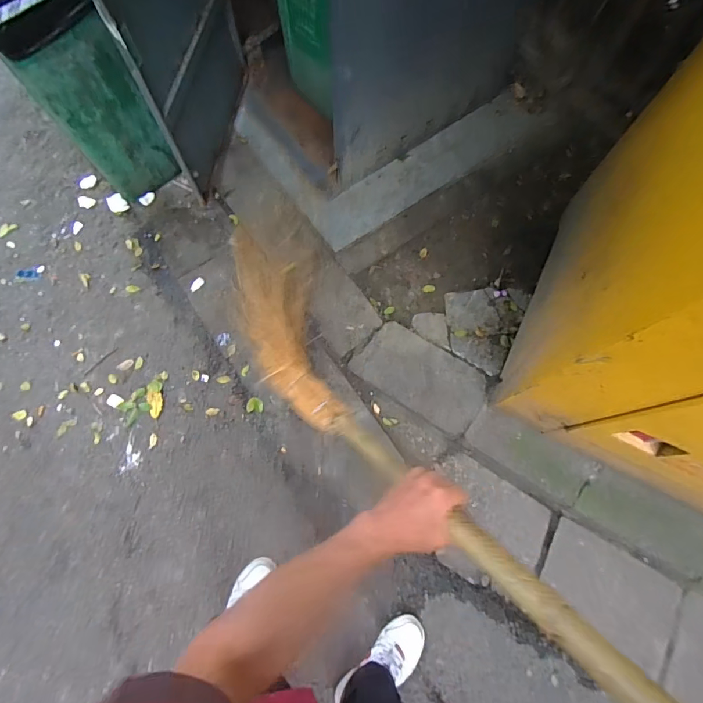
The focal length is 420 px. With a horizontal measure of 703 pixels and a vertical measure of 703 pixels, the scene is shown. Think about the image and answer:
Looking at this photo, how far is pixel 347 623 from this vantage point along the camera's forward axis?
1.148 meters

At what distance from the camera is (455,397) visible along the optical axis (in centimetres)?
128.2

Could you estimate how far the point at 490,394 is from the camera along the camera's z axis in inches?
50.68

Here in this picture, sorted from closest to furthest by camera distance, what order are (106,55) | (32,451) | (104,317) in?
(106,55) < (32,451) < (104,317)

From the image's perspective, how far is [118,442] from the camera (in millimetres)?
1241

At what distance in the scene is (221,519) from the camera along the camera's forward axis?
3.955 ft

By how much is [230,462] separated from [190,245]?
77.5 cm

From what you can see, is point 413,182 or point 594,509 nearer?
point 594,509

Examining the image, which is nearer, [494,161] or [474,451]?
[474,451]

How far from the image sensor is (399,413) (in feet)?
4.380

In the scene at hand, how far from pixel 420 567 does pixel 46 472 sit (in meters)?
1.097

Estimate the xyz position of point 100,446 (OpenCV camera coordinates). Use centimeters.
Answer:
(-74.9, 27.6, 123.1)

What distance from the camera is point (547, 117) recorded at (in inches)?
60.49

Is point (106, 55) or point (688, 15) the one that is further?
point (688, 15)

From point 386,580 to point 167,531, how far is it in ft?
2.000

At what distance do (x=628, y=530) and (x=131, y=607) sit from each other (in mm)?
1340

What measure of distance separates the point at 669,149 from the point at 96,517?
1624 millimetres

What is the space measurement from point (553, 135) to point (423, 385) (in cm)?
107.2

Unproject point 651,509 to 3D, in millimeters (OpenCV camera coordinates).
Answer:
(789, 410, 1216)

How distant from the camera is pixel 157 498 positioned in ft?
3.970

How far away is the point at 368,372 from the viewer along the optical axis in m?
1.339

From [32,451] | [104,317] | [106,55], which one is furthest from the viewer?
[104,317]

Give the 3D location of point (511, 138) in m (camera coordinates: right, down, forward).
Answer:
(0.582, -0.786, 1.511)
